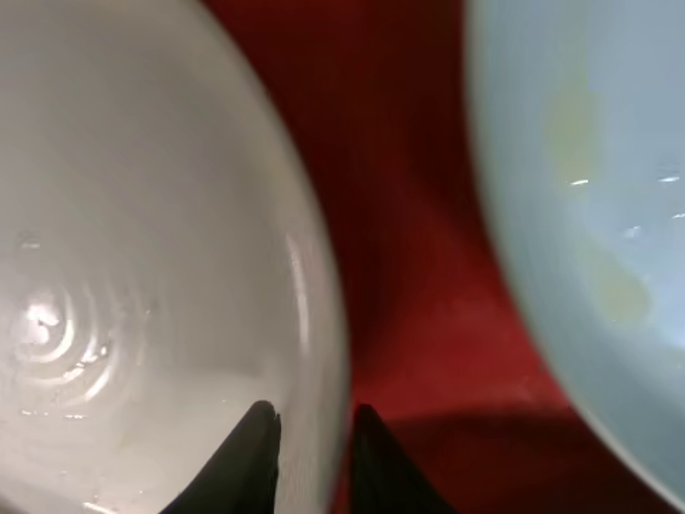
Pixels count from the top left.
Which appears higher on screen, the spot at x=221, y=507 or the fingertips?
the fingertips

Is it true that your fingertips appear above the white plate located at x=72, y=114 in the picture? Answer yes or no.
no

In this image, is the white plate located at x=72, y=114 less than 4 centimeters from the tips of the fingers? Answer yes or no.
no

